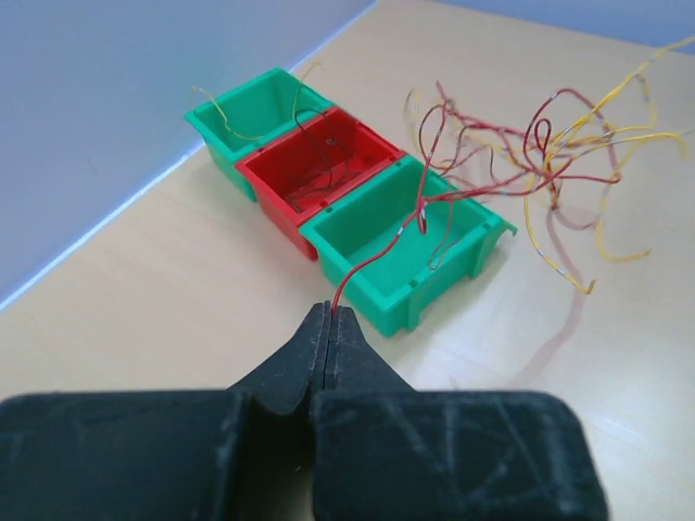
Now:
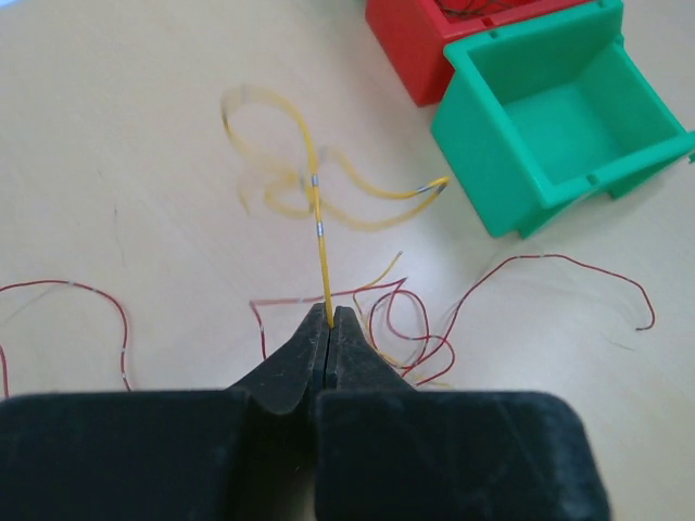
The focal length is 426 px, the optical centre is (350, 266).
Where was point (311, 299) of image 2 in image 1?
hidden
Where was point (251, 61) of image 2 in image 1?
[191, 270]
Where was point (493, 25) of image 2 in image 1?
[327, 204]
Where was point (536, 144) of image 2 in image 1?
[404, 259]
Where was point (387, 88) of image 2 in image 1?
[288, 256]
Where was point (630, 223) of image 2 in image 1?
[490, 291]
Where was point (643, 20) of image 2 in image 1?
[461, 145]
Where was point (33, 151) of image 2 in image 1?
[52, 383]
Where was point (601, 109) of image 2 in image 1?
[444, 217]
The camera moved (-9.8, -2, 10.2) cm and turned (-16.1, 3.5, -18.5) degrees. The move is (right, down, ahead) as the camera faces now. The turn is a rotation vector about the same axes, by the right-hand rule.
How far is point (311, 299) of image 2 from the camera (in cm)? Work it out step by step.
In image 1: hidden, so can't triangulate
Estimated depth: about 28.0 cm
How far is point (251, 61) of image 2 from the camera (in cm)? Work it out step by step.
In image 1: (191, 270)
Lens distortion: small
Without the rotation = (191, 270) rotated by (16.1, -3.5, 18.5) degrees = (179, 87)
Disparity in x = 179 - 251 = -72 px
Pixels from centre = 179 - 350 = -171 px
Depth = (focal length * move right - pixels from centre * move ahead) / disparity = (426 * (-9.8) - (-171) * 10.2) / (-72) = (-4174.8 - (-1744.2)) / (-72) = -2430.6 / (-72) = 33.8 cm
